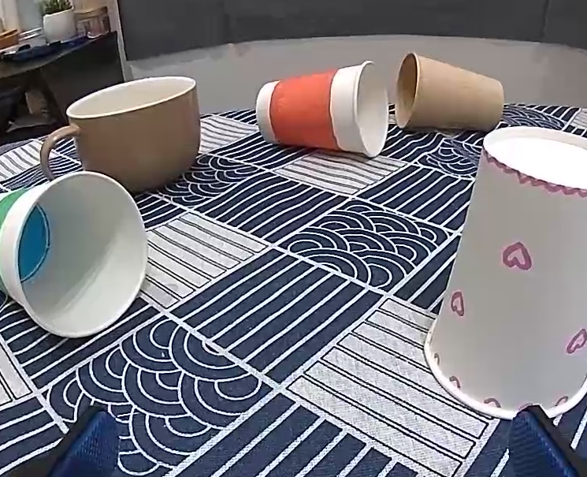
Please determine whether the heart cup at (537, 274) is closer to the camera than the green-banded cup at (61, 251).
yes
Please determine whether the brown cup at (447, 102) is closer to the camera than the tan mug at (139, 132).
no
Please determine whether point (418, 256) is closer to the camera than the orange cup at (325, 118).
yes
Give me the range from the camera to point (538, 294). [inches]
5.5 in
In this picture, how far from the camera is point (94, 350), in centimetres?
20.9 cm
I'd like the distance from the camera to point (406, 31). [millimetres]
940 mm
